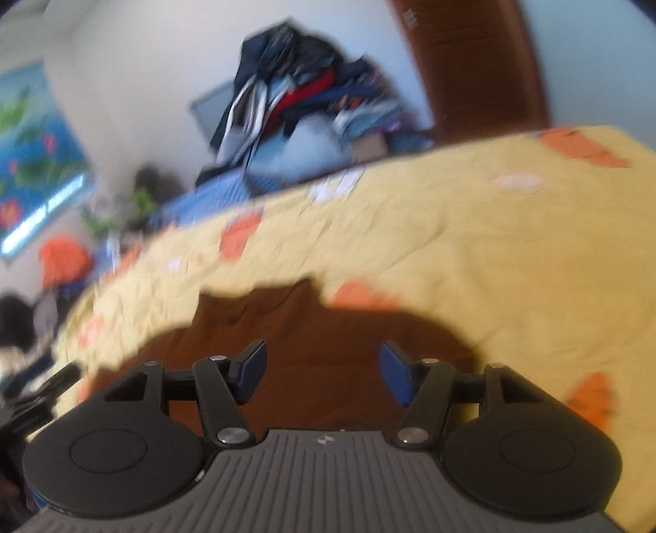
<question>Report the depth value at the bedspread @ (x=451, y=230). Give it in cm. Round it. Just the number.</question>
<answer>30</answer>
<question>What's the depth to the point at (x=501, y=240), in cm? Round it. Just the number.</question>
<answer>25</answer>
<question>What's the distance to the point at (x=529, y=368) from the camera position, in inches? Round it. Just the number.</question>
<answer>6</answer>
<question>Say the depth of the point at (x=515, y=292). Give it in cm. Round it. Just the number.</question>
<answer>21</answer>
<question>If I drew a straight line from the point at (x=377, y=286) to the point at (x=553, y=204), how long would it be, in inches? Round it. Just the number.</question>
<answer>8</answer>
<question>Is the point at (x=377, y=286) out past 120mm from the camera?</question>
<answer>Yes</answer>
